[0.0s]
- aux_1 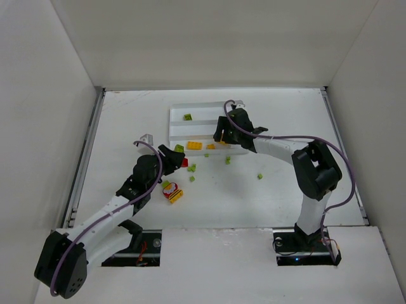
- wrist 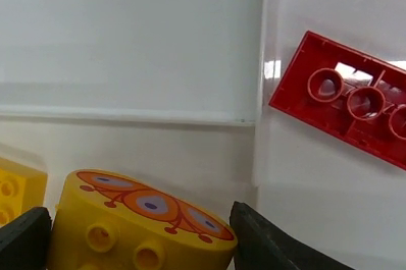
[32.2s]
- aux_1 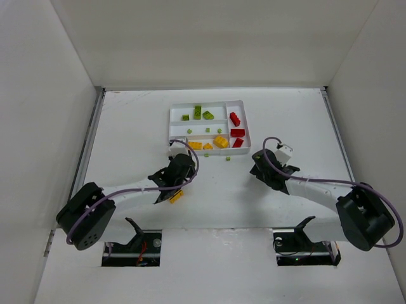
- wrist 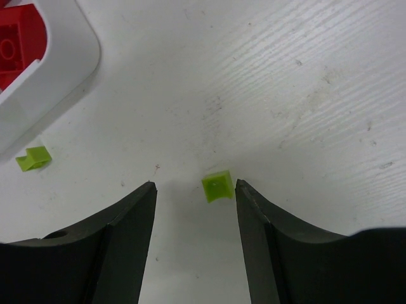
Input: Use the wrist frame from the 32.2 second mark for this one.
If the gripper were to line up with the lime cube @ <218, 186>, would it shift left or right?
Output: Right
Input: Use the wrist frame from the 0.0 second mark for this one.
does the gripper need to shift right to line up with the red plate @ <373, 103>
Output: Yes
